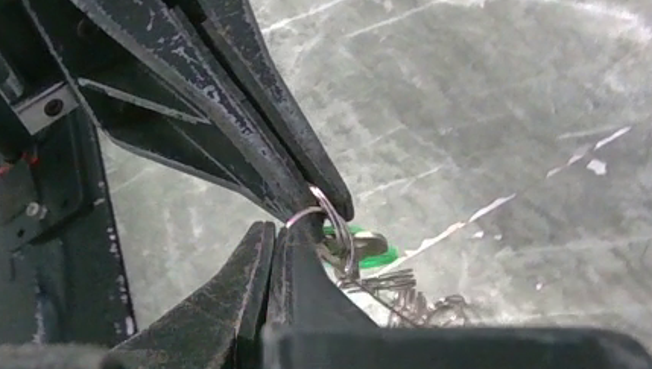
Input: What's the camera depth reading for pixel 108,6?
Output: 13.9 cm
Input: What's the camera depth reading for pixel 117,237?
Output: 41.3 cm
Input: What's the camera depth reading for pixel 313,175?
Output: 15.8 cm
Input: What's the camera depth reading for pixel 43,243?
Output: 43.6 cm
Input: What's the camera depth reading for pixel 391,107?
Output: 35.9 cm
